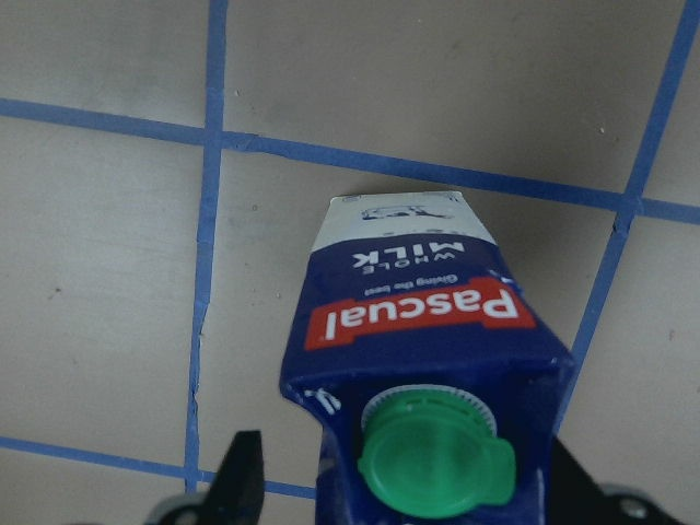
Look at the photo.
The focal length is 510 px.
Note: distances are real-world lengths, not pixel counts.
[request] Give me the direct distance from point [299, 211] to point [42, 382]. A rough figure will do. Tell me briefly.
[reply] The Euclidean distance from point [299, 211] to point [42, 382] measures 9 inches.
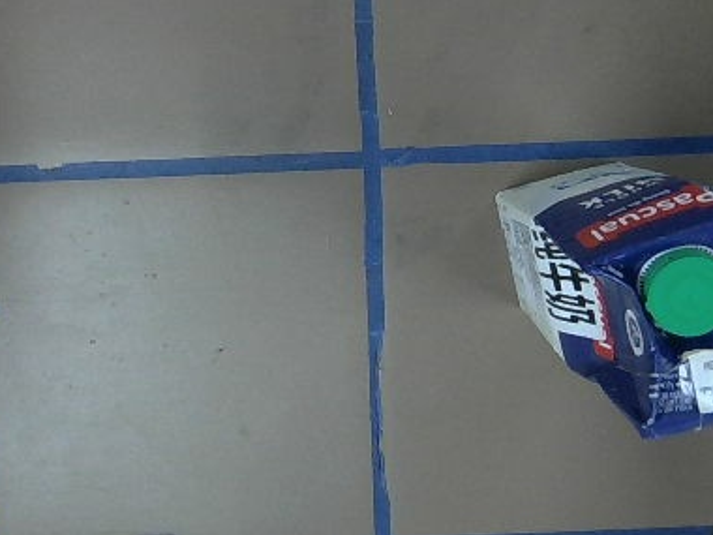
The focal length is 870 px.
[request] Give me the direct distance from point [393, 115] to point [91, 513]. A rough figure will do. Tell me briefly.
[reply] The Euclidean distance from point [393, 115] to point [91, 513] measures 12 inches.
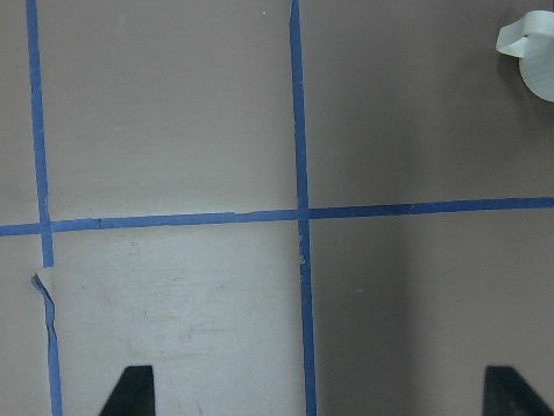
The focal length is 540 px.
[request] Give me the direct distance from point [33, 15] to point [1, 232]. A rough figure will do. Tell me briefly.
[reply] The Euclidean distance from point [33, 15] to point [1, 232] measures 8 inches.
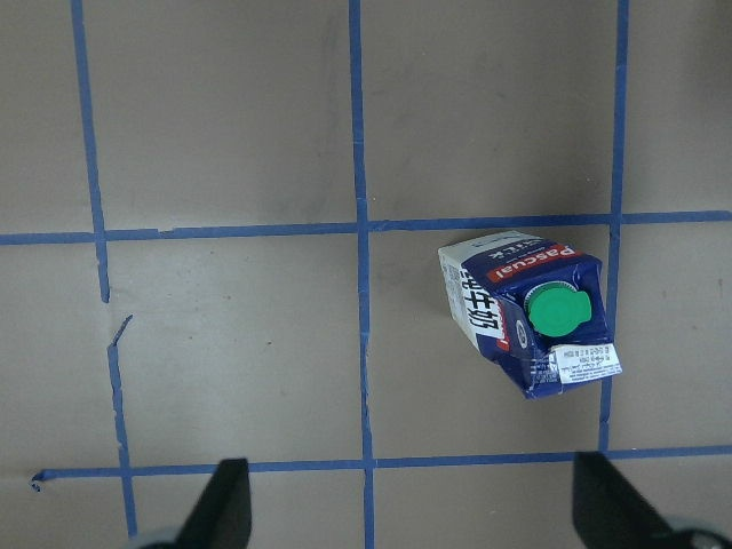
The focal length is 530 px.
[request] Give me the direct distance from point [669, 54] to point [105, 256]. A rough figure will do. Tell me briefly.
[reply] The Euclidean distance from point [669, 54] to point [105, 256] measures 22 inches.
